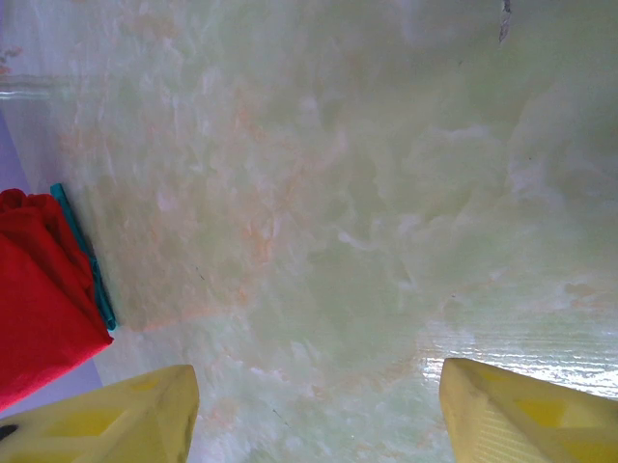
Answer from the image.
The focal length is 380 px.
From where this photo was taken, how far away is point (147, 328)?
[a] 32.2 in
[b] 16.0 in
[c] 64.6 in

b

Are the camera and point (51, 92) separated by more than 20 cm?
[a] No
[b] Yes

b

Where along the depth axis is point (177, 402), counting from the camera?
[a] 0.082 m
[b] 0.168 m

a

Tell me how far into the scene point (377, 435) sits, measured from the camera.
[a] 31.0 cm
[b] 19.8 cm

b

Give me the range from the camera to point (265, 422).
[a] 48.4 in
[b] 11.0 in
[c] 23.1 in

b

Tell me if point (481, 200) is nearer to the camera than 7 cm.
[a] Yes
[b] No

b

